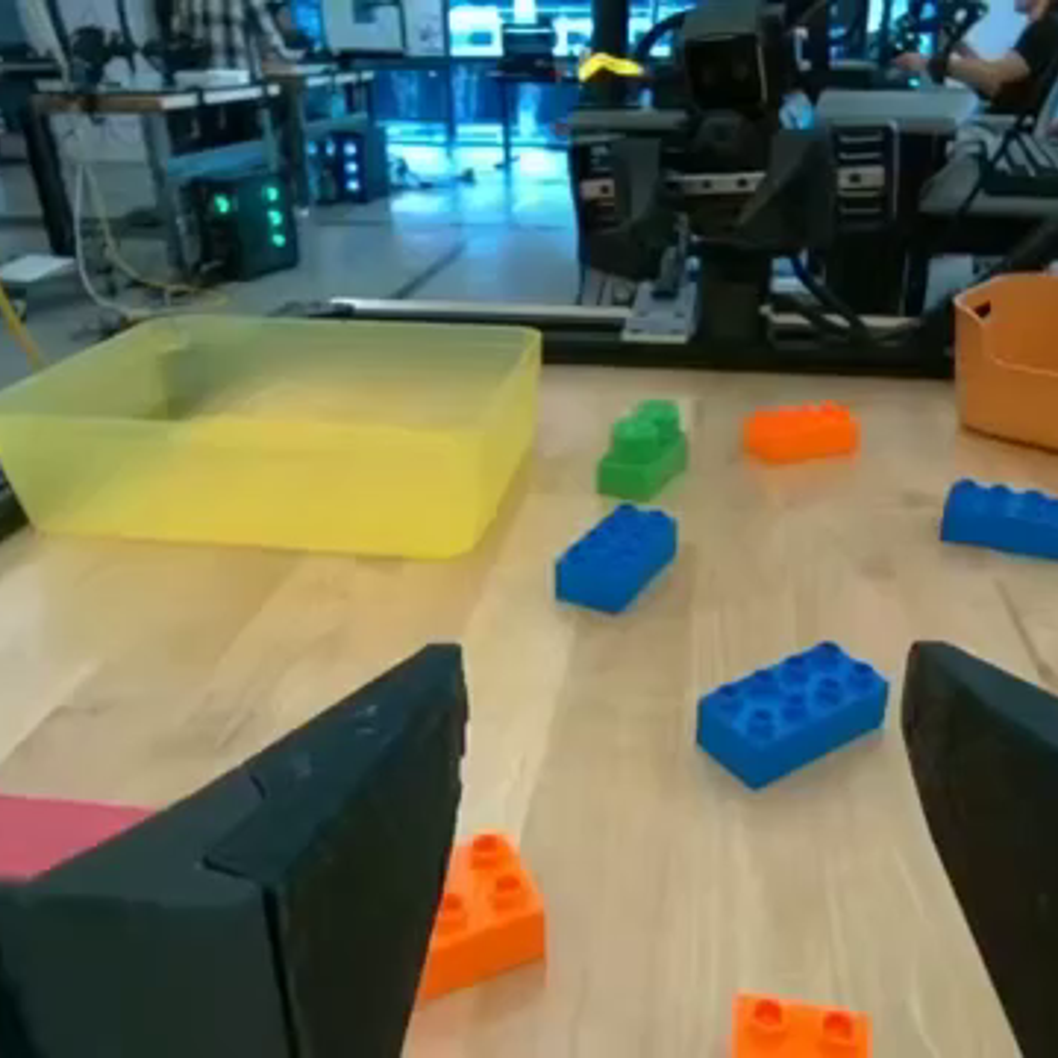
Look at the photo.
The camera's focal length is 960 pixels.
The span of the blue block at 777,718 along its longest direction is 7cm.
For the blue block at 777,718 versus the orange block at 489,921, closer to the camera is the orange block.
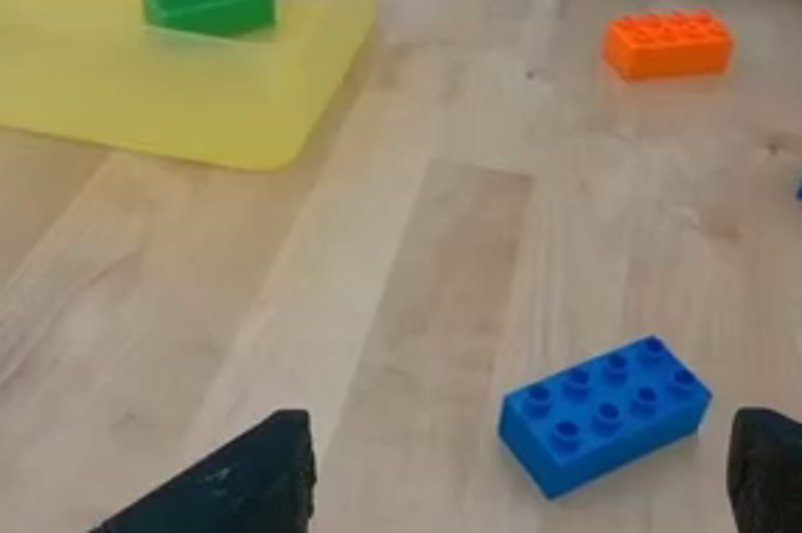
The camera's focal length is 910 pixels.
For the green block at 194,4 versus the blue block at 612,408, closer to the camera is the blue block.
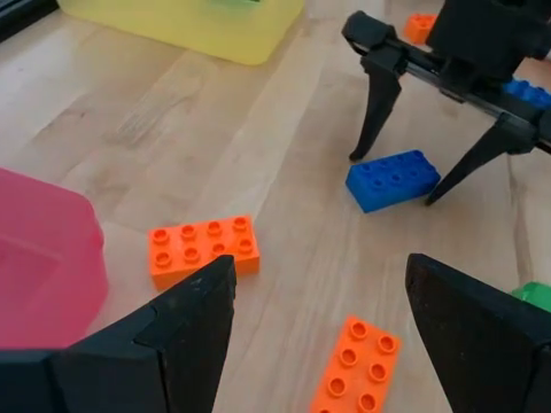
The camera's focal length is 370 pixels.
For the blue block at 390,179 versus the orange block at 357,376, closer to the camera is the orange block.
